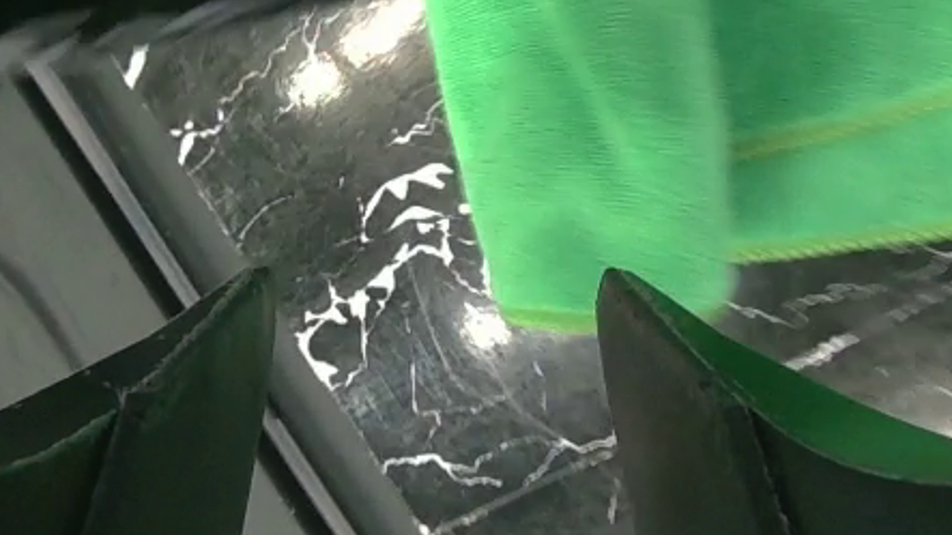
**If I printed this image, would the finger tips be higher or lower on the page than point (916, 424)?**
higher

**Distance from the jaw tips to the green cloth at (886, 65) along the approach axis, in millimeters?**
about 74 millimeters

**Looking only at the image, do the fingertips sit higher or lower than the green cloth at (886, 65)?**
lower

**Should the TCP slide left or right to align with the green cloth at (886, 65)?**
right

